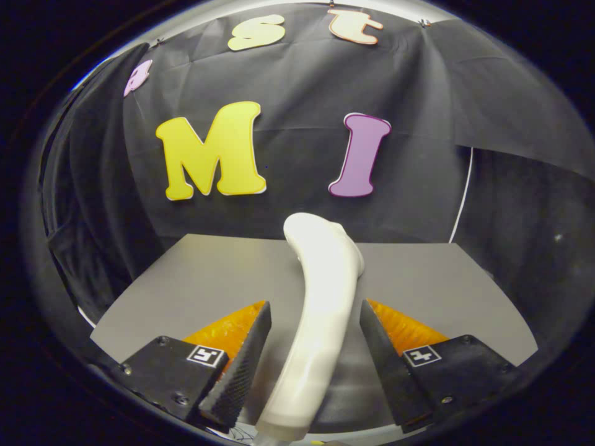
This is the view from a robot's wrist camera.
| the point at <475, 295> distance from viewpoint | 16.6 cm |
| the point at <228, 346> distance from viewpoint | 8.3 cm |
| farther target (the point at <262, 159>, the bench at <214, 272>) | The point at <262, 159> |
